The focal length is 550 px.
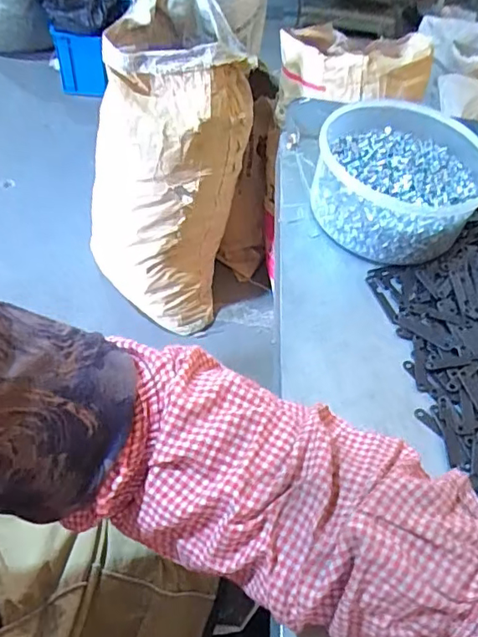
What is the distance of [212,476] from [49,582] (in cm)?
23.9

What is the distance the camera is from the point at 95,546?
45.1 centimetres

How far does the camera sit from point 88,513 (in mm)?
289

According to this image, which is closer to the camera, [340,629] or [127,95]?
[340,629]

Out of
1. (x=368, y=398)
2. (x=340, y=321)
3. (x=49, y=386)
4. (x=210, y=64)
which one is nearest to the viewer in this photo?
(x=49, y=386)

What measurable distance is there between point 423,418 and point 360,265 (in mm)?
154

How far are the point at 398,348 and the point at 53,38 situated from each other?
78.98 inches

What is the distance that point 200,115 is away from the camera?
3.790 ft

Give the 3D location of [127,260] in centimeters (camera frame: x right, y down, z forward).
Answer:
(-26.7, -13.5, 132.9)

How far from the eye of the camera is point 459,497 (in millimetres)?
276

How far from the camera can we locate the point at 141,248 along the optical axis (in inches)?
51.00

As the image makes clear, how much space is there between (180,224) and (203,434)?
1.042 metres

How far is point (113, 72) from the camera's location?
1.137 metres

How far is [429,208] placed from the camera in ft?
1.526

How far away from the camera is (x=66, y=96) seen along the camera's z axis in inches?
81.95

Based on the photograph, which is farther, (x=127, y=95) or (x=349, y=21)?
(x=349, y=21)

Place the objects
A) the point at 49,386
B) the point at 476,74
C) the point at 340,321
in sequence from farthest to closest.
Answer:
the point at 476,74 > the point at 340,321 > the point at 49,386

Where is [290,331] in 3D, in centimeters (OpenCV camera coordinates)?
(4.1, 1.1, 43.4)

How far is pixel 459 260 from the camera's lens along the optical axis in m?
0.493

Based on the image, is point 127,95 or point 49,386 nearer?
point 49,386

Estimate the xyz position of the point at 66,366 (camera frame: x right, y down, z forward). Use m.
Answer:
(-0.083, 0.023, 0.261)

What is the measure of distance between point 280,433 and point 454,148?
37.2 centimetres

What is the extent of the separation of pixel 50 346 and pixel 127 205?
1.047 metres
